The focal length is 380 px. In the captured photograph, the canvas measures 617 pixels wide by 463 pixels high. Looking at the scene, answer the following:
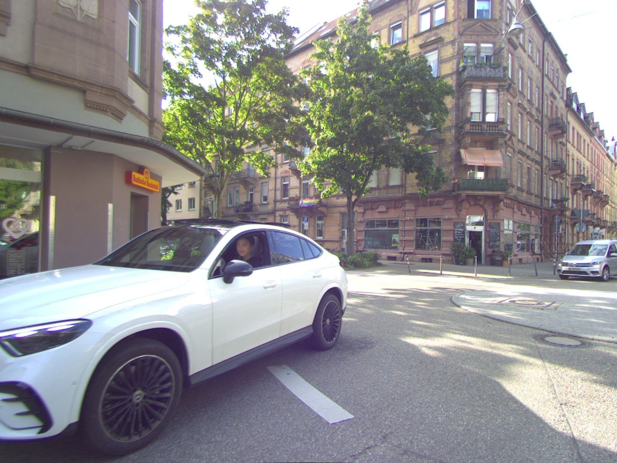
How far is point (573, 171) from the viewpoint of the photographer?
44218 millimetres

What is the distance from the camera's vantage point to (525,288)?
10952mm

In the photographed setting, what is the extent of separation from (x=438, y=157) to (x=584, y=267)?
1160 centimetres

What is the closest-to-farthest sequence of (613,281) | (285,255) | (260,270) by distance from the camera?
(260,270)
(285,255)
(613,281)

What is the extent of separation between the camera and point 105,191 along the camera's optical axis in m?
7.67

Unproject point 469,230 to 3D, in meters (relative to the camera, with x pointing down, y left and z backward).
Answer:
(-0.10, -12.36, -29.00)

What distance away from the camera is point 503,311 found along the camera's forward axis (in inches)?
292

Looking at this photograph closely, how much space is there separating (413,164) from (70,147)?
56.6ft

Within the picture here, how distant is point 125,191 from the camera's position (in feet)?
27.7

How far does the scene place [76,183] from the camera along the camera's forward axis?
7.30m

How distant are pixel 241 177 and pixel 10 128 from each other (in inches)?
1380

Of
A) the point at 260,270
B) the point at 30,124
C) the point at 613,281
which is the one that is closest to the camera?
the point at 260,270

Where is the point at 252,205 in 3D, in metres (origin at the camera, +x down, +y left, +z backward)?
(-2.68, 5.95, -40.22)

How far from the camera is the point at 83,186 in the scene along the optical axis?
7.41 meters

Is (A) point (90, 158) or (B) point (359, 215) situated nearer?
(A) point (90, 158)

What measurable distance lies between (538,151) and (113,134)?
3483 cm

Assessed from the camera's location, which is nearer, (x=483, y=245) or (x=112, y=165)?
(x=112, y=165)

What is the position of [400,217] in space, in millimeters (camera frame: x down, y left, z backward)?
(-956, -6702, -27552)

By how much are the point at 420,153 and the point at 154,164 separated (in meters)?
16.4

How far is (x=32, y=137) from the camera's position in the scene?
6.76 meters

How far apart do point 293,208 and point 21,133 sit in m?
28.7

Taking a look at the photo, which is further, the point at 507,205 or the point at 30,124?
the point at 507,205

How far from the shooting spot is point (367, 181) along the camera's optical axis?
97.5 feet
